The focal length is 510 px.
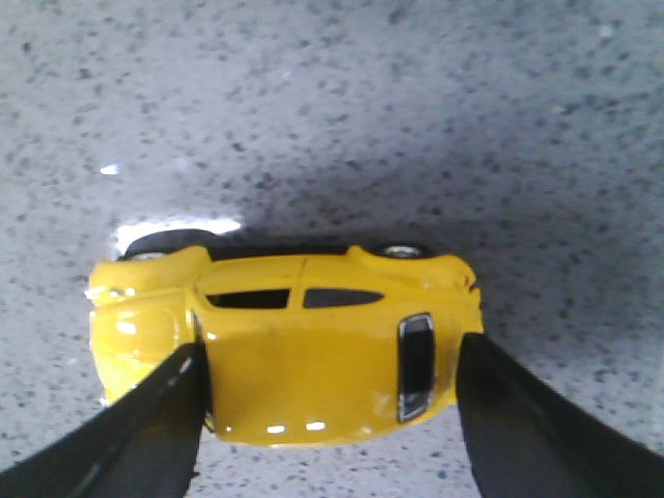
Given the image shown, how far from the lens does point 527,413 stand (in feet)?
0.266

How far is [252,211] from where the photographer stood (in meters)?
0.144

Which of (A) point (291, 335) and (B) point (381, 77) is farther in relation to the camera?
(B) point (381, 77)

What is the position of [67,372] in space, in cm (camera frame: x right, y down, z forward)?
(-8.0, 4.2, 15.8)

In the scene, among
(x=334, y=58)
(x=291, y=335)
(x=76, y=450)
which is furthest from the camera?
(x=334, y=58)

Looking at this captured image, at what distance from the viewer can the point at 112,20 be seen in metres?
0.134

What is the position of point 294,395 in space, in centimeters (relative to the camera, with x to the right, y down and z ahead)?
(-0.7, 3.4, 10.9)

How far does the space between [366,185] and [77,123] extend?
8.1 centimetres

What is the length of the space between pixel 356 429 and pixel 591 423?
0.048 m

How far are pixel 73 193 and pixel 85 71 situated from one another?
3.4cm

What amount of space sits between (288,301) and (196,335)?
21 millimetres

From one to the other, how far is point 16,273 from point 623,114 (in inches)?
6.88

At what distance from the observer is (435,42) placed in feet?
0.435

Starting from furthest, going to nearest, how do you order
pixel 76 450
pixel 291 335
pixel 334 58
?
pixel 334 58
pixel 291 335
pixel 76 450

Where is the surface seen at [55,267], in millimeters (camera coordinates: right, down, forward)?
(-80, 9, 150)

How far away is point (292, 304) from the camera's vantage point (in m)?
0.112

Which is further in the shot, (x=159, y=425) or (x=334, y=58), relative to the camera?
(x=334, y=58)

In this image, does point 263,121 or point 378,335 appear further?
point 263,121

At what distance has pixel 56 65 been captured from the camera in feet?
0.451

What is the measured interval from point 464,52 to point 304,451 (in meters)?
0.126

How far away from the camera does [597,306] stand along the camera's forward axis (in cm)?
14.7

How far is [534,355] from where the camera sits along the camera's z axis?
151mm

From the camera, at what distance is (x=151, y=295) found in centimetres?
12.0
